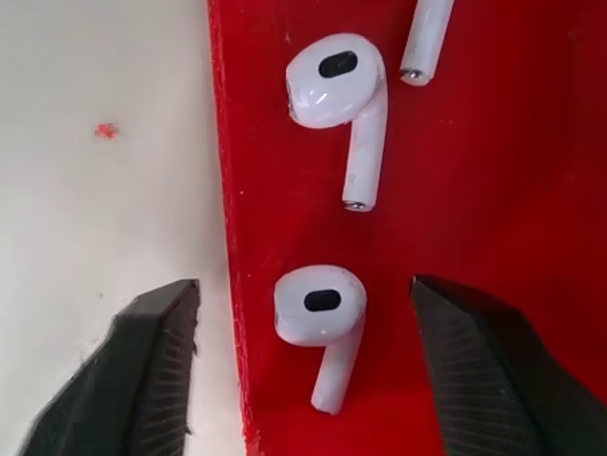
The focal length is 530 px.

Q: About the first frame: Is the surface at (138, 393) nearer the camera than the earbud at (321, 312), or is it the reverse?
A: the surface at (138, 393)
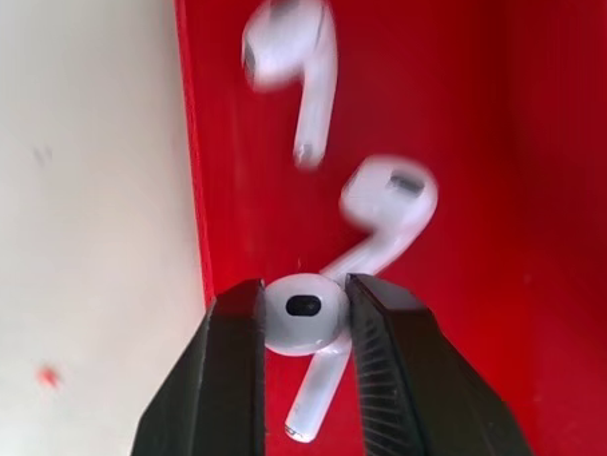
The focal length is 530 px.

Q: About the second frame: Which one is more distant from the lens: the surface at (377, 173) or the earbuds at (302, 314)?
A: the surface at (377, 173)
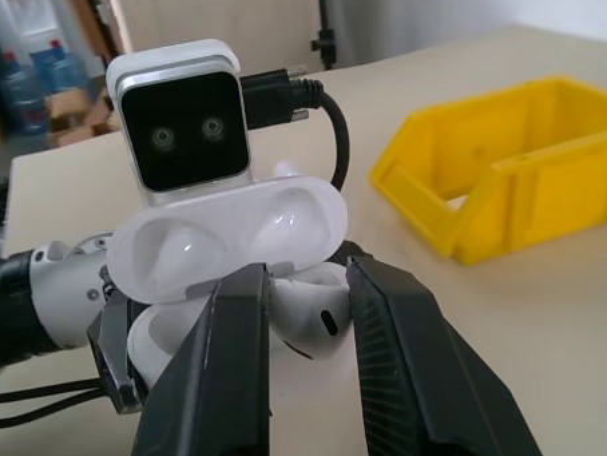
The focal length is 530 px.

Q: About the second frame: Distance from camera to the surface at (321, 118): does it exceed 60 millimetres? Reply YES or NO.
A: YES
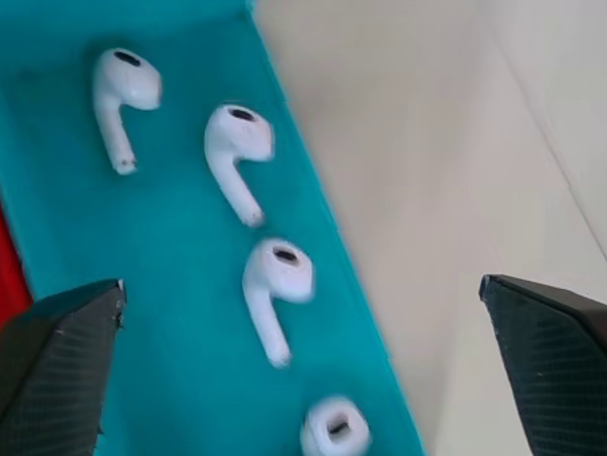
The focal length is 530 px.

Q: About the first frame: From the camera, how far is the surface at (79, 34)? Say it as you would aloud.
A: one hundred one millimetres
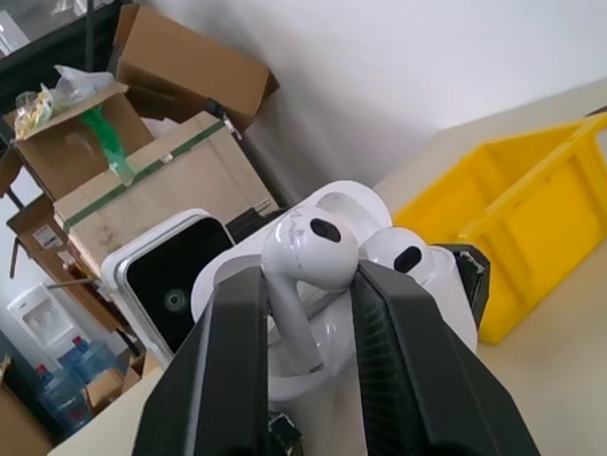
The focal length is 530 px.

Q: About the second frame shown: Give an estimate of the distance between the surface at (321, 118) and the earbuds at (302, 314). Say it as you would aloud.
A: sixty-two millimetres
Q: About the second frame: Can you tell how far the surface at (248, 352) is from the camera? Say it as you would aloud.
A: seventy-one millimetres
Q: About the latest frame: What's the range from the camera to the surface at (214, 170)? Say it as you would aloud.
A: one thousand forty millimetres
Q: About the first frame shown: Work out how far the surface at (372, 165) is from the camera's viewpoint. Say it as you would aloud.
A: one hundred two millimetres
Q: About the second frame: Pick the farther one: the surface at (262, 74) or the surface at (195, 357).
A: the surface at (262, 74)
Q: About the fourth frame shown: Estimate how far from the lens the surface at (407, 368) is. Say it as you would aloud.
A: two hundred forty-three millimetres
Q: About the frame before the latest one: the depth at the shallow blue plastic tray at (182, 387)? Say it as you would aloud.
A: two hundred twenty-one millimetres
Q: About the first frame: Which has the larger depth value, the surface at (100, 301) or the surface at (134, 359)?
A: the surface at (100, 301)
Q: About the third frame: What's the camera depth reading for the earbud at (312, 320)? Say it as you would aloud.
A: one hundred two millimetres
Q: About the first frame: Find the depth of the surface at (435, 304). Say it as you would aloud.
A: ninety millimetres
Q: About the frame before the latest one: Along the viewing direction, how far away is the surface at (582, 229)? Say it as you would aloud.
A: two hundred eighty-nine millimetres
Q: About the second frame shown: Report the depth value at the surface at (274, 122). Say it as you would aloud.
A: one hundred forty-four millimetres
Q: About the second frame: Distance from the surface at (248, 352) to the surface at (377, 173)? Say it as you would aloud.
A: eighty-two millimetres
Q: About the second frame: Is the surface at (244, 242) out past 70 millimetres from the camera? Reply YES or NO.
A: YES
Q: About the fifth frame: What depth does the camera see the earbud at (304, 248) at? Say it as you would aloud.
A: ninety-five millimetres
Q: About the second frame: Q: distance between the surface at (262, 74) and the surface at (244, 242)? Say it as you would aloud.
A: forty-four millimetres
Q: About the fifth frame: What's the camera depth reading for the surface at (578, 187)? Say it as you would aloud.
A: three hundred fifty-eight millimetres
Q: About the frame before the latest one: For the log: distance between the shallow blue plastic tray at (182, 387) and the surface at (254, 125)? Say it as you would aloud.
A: one hundred seventeen millimetres
